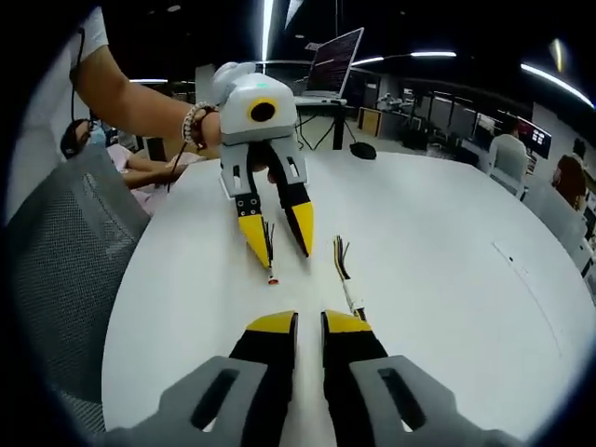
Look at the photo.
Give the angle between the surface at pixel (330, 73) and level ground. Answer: 74 deg
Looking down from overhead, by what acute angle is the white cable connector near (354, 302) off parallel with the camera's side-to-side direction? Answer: 70 deg
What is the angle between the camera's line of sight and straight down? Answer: 53 deg
